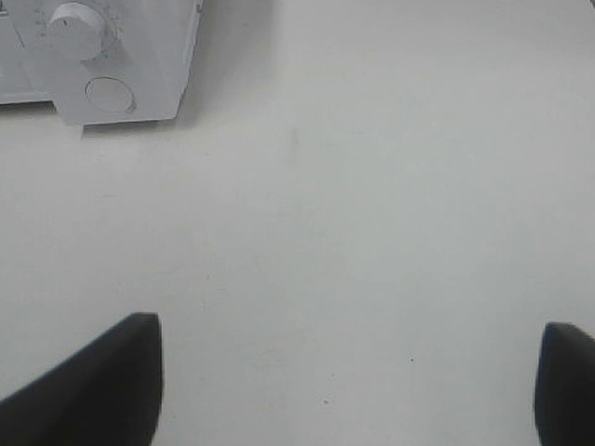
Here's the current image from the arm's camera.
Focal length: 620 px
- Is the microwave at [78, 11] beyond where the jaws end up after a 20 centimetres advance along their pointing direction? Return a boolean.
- true
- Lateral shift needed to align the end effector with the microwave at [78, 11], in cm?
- Approximately 18.4 centimetres left.
